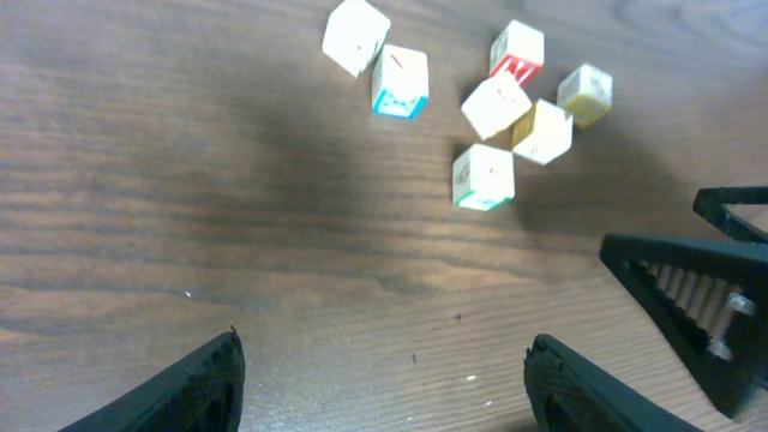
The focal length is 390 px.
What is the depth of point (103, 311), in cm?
18.3
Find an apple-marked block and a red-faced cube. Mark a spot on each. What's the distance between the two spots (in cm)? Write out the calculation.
Apple-marked block: at (484, 167), depth ≈ 24.4 cm
Red-faced cube: at (519, 46), depth ≈ 28.8 cm
Offset across the image ≈ 10.3 cm
Depth offset = 28.8 − 24.4 = 4.4 cm
Total distance = √(offset across the image² + depth offset²) = √(10.3² + 4.4²) = 11.2 cm
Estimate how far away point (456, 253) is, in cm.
25.4
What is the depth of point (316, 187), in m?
0.237
